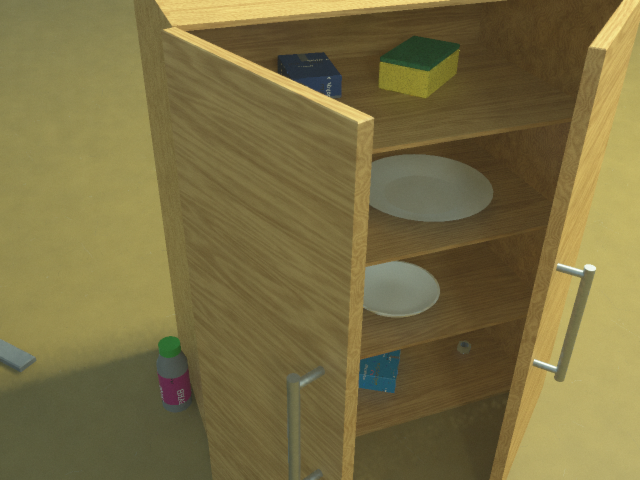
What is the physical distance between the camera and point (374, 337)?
91.7cm

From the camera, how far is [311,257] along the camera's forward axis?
1.713 feet

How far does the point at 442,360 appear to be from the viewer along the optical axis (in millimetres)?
1092

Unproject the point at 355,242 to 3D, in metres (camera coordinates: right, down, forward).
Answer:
(0.024, 0.002, 0.477)

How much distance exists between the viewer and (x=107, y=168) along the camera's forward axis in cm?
162.2

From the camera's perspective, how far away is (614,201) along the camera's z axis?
59.94 inches

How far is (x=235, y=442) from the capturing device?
78.6 centimetres

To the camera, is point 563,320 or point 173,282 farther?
point 563,320

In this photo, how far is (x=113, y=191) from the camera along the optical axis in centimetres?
153.3

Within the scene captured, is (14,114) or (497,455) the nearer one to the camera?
(497,455)

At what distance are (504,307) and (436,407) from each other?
177 mm

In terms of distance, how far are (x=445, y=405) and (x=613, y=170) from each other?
2.977 feet

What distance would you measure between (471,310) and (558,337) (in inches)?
10.48

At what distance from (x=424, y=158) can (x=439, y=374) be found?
0.332 metres

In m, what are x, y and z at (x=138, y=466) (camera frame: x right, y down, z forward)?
(-0.241, 0.301, 0.924)

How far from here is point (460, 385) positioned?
3.436 feet

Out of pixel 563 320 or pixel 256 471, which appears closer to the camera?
pixel 256 471
